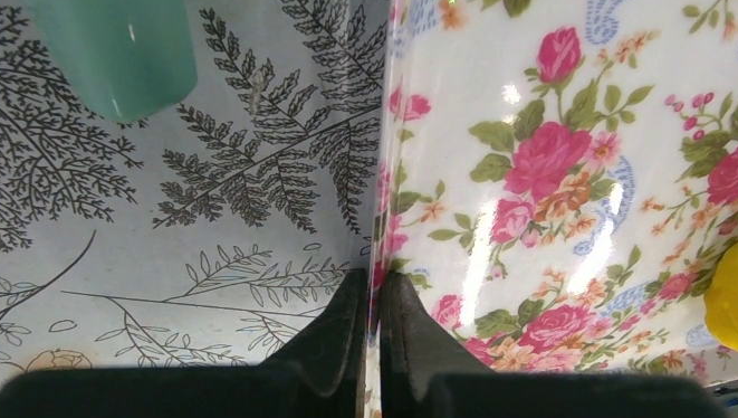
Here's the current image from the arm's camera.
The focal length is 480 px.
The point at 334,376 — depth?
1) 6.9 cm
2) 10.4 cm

1

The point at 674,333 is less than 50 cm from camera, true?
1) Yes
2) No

1

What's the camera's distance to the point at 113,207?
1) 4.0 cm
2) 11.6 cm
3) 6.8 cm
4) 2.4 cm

2

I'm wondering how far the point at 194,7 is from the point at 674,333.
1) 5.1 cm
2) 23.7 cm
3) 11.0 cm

2

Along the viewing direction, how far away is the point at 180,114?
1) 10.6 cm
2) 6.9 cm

1

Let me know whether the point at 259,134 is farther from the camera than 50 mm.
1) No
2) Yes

2

